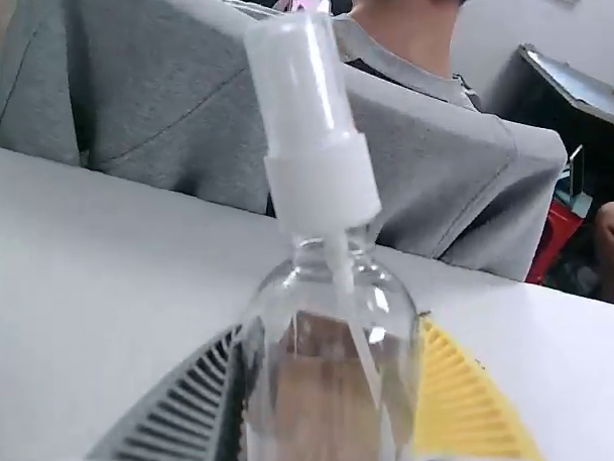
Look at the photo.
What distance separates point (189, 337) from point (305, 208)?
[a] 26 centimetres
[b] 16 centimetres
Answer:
a
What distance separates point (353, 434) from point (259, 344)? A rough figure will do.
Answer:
3 centimetres
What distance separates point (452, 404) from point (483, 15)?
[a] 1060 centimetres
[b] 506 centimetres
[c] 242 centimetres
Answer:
c
